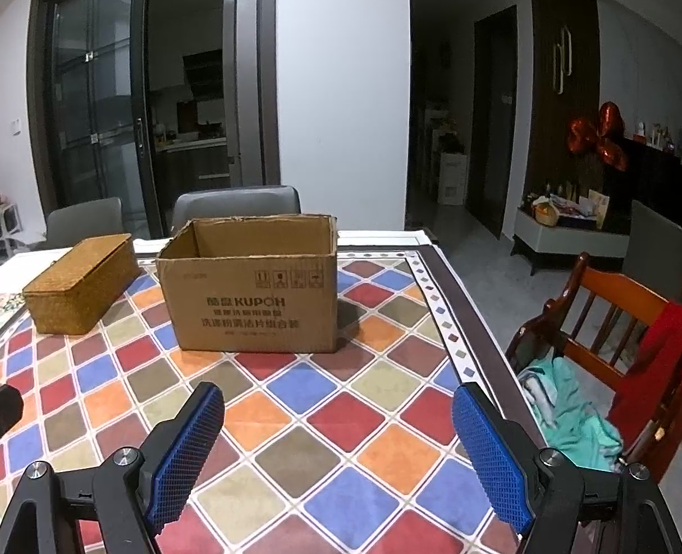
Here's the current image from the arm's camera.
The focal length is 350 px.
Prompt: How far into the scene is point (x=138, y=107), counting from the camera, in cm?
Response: 141.5 centimetres

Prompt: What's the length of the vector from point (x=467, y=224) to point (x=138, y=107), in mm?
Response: 2869 millimetres

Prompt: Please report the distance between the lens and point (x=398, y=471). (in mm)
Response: 302 millimetres

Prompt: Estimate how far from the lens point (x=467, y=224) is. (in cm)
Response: 314.9 centimetres

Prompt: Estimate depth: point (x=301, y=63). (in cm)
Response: 130.6 centimetres

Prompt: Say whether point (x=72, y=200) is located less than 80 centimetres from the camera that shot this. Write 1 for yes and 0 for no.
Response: 0

